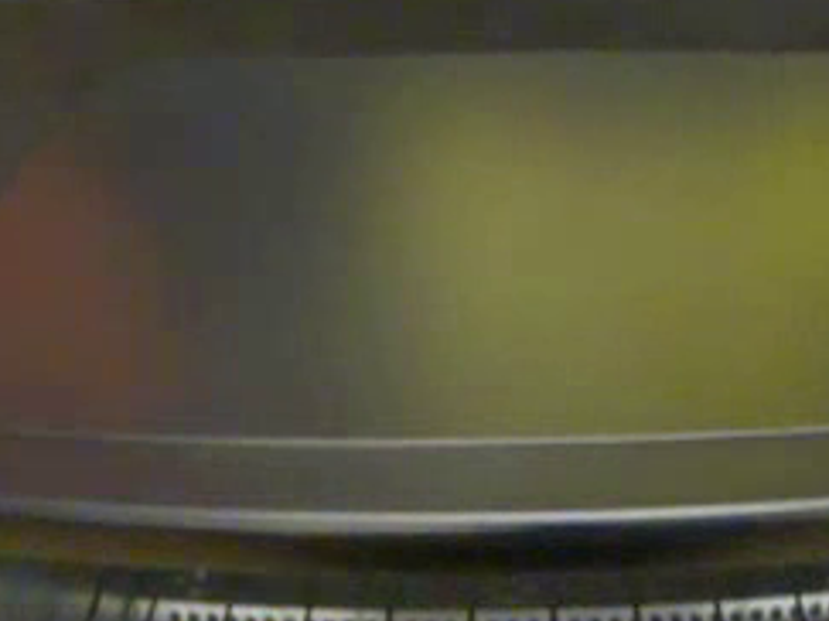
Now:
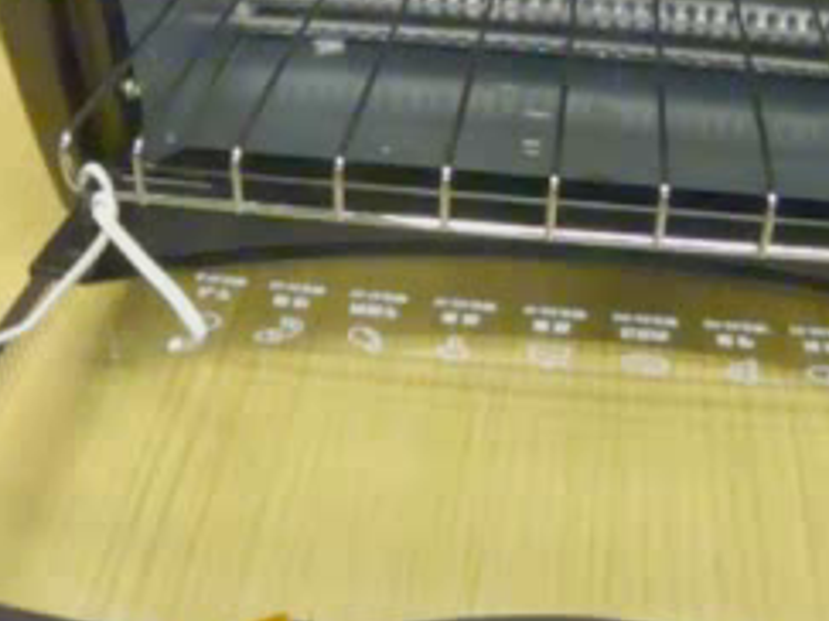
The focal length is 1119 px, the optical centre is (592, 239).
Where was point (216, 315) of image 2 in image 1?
out of view
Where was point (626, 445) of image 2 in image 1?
out of view
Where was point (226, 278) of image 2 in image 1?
out of view
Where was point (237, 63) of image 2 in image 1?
out of view
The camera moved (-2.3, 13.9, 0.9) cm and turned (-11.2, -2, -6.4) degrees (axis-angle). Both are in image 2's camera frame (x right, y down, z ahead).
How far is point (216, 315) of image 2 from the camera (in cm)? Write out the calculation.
In image 1: out of view, so can't triangulate
Depth by eye ≈ 26.8 cm
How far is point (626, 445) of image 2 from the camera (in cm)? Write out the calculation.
In image 1: out of view, so can't triangulate
Depth by eye ≈ 24.8 cm
